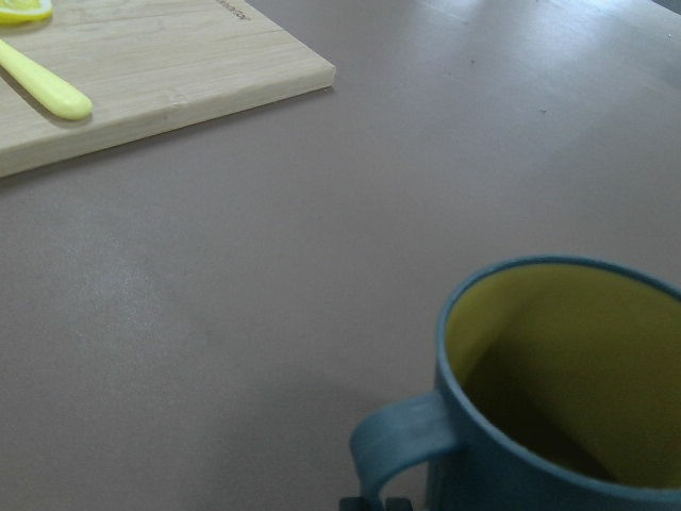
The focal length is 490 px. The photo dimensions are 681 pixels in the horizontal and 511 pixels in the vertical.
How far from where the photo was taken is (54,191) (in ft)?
0.82

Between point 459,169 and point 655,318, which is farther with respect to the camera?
point 459,169

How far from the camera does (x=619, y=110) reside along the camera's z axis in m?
0.54

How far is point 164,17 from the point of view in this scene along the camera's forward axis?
37.1 centimetres

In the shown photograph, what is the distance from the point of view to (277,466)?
189mm

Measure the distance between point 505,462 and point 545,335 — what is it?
6.9 cm

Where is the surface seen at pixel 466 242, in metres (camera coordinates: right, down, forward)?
(0.079, -0.010, 0.312)

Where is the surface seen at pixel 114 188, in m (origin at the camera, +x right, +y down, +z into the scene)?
(-0.120, -0.037, 0.263)

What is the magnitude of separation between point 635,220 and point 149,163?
1.165ft

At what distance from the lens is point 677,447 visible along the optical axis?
161 millimetres

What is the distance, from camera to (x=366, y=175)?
33.2cm

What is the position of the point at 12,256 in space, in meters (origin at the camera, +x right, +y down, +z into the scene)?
(-0.146, -0.001, 0.219)

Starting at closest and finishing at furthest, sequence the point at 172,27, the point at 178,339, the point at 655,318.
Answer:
1. the point at 655,318
2. the point at 178,339
3. the point at 172,27

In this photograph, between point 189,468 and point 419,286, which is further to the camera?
point 419,286

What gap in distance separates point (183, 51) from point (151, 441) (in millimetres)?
270

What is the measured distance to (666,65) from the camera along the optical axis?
0.71 meters

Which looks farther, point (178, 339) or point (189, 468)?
point (178, 339)

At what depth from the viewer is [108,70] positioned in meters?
0.30

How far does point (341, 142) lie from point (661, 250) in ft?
0.82

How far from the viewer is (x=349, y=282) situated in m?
0.26

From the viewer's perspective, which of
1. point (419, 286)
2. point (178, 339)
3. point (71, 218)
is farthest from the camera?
point (419, 286)

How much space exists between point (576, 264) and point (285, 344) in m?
0.13

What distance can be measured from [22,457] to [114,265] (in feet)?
0.29
